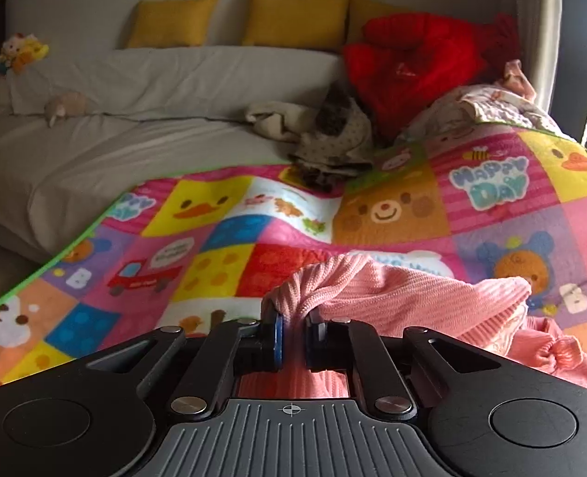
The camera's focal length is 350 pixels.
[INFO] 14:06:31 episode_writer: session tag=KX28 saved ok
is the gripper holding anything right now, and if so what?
Yes, it's pinching a pink ribbed garment between its fingers.
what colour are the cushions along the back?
mustard yellow
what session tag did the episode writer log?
The session tag is KX28.
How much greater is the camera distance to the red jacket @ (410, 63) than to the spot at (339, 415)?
about 81.1 cm
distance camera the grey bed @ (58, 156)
about 88.0 cm
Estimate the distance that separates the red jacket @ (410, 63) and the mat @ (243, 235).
about 75.4 cm
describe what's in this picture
A black gripper is holding up a piece of ribbed clothing over a colourful cartoon-print mat, with more crumpled clothes and a grey sofa or bed behind.
